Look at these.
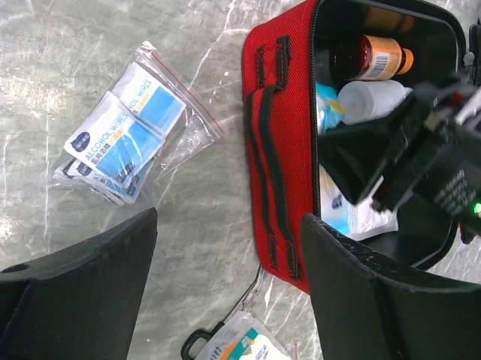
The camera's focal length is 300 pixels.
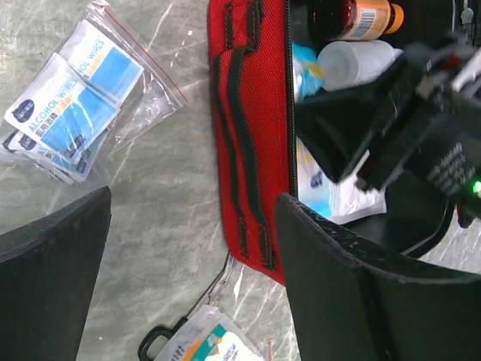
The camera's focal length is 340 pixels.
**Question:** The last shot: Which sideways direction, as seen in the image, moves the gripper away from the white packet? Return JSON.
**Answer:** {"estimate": "right"}

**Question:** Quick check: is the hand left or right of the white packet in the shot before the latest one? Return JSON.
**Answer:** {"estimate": "right"}

